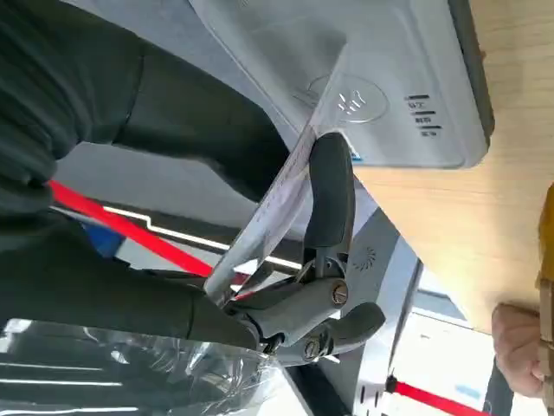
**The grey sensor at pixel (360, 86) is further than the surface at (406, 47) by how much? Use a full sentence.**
From the camera, the grey sensor at pixel (360, 86) is more distant than the surface at (406, 47) by 25 mm.

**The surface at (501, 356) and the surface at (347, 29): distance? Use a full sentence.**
The distance of the surface at (501, 356) from the surface at (347, 29) is about 340 mm.

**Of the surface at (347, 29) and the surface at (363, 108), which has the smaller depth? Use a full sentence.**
In the comparison between the surface at (347, 29) and the surface at (363, 108), the closer to the camera is the surface at (347, 29).

